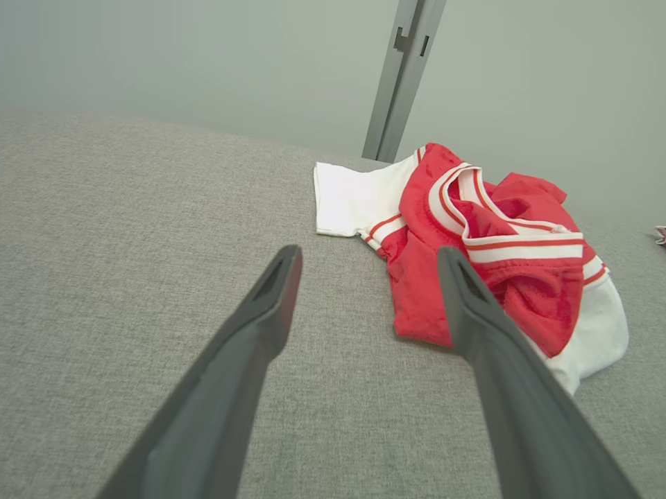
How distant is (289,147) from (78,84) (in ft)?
1.631

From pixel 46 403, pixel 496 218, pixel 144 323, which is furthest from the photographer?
pixel 496 218

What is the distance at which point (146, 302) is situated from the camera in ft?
0.660

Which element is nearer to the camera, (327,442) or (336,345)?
(327,442)

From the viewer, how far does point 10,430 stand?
0.483 feet

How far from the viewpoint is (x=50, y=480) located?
138mm

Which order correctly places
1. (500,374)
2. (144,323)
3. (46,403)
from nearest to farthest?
(500,374), (46,403), (144,323)

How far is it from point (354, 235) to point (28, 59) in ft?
2.358

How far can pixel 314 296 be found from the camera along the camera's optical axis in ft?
0.736

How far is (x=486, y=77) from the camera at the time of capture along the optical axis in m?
0.638

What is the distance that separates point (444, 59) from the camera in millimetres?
617

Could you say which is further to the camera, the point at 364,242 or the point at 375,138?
the point at 375,138

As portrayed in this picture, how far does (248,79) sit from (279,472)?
65.0cm

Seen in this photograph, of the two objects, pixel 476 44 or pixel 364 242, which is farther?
pixel 476 44

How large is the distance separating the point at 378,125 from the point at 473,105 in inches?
7.99

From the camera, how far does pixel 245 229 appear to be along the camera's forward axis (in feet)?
0.863

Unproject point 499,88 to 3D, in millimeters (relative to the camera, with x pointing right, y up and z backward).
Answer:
(342, 331, -651)

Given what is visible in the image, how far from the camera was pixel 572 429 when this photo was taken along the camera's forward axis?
0.173ft

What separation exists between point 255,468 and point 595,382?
8.56 inches

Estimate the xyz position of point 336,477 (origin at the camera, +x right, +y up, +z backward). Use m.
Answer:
(0.002, -0.104, -0.155)

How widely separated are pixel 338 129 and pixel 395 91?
138mm

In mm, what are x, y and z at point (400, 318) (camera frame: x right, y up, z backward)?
(43, -43, -209)

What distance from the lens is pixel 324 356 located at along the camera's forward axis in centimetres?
19.5
